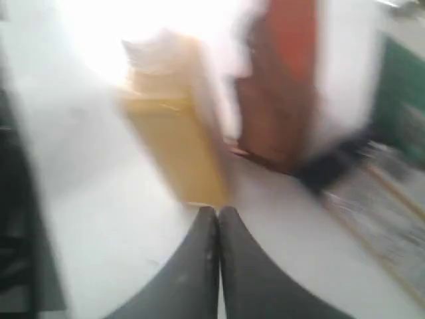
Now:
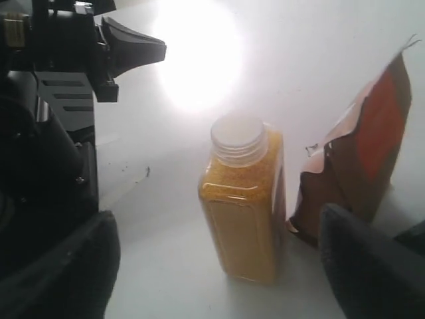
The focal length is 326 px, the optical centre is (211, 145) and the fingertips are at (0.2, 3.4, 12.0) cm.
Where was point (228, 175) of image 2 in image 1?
[150, 85]
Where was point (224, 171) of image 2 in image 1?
[144, 81]
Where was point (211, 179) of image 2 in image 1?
[132, 91]
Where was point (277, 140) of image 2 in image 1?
[190, 46]
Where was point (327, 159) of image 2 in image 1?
[253, 57]
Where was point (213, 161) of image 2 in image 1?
[132, 72]
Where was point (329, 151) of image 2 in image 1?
[253, 46]
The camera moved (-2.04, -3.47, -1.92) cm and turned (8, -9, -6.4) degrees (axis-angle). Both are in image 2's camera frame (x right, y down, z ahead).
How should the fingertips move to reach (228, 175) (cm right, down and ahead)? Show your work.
In image 1: (150, 85)
Lens distortion: small
With the camera's turn undone = (150, 85) rotated by (-8, 9, 6.4) degrees = (207, 128)
Parallax in y = 128 - 175 = -47 px
Pixels from centre = 128 - 145 = -17 px
Depth = (focal length · move down - pixels from centre · move ahead) / parallax = (326 · (-3.47) - (-17) · (-1.92)) / (-47) = (-1131.22 - 32.64) / (-47) = -1163.86 / (-47) = 24.8 cm
Right of the camera = (x - centre x) · depth / focal length = (228 - 211) · 24.8 / 326 = 1.3 cm
Down from the camera = (y - centre y) · depth / focal length = (175 - 145) · 24.8 / 326 = 2.3 cm
Offset = (right, down, depth) - fingertips = (1.3, 2.3, 24.8) - (0.2, 3.4, 12.0) = (1.1, -1.1, 12.8) cm
Would the fingertips close on that exact spot? no
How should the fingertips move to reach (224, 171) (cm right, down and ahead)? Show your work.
In image 1: (144, 81)
Lens distortion: small
With the camera's turn undone = (144, 81) rotated by (-8, 9, 6.4) degrees = (202, 124)
Parallax in y = 124 - 171 = -47 px
Pixels from centre = 124 - 145 = -21 px
Depth = (focal length · move down - pixels from centre · move ahead) / parallax = (326 · (-3.47) - (-21) · (-1.92)) / (-47) = (-1131.22 - 40.32) / (-47) = -1171.54 / (-47) = 24.9 cm
Right of the camera = (x - centre x) · depth / focal length = (224 - 211) · 24.9 / 326 = 1.0 cm
Down from the camera = (y - centre y) · depth / focal length = (171 - 145) · 24.9 / 326 = 2.0 cm
Offset = (right, down, depth) - fingertips = (1.0, 2.0, 24.9) - (0.2, 3.4, 12.0) = (0.8, -1.4, 12.9) cm
Would the fingertips close on that exact spot? no
